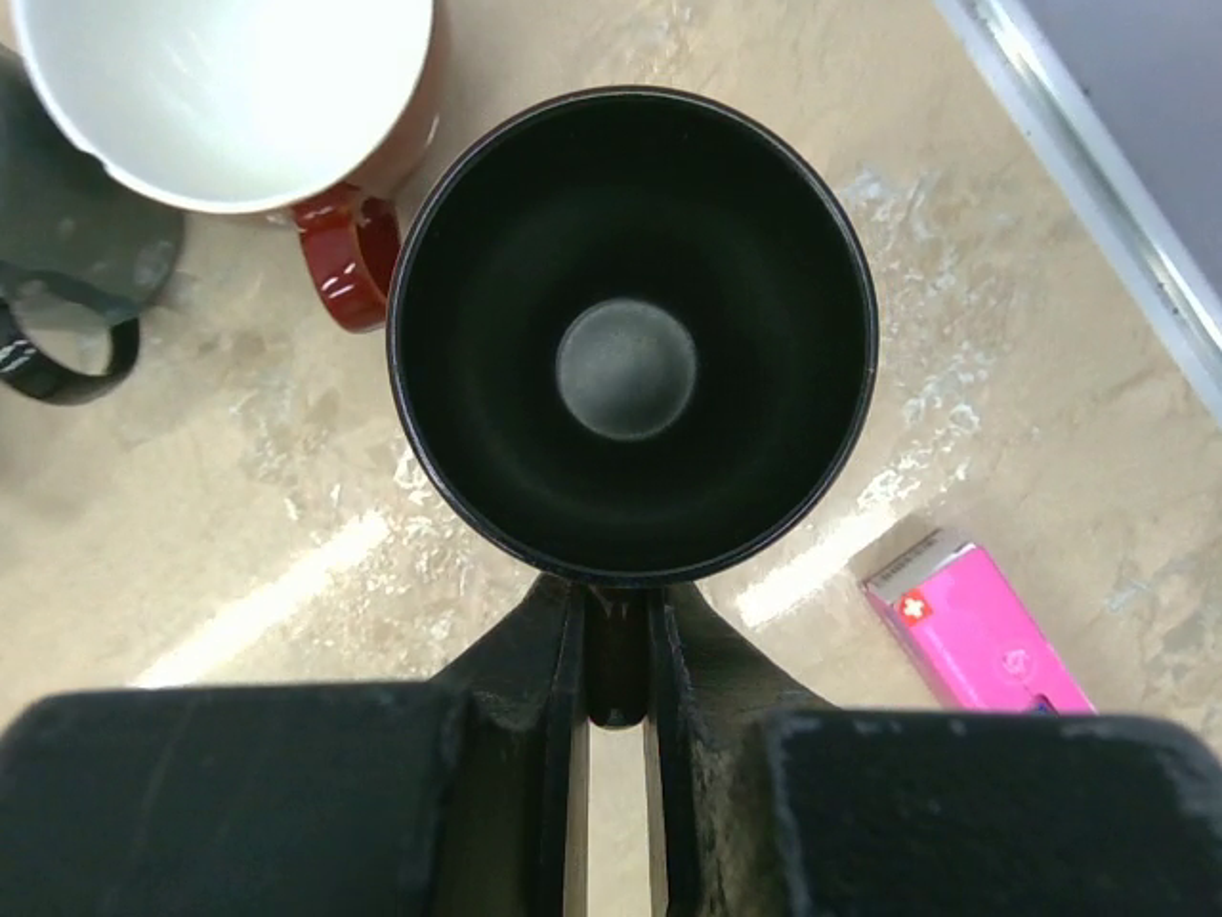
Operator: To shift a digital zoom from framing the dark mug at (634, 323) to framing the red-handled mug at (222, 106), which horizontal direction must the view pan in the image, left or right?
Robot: left
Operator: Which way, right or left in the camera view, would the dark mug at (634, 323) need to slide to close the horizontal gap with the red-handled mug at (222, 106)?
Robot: left
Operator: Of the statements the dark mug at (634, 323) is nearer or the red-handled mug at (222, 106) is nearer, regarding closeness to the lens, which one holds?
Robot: the dark mug is nearer
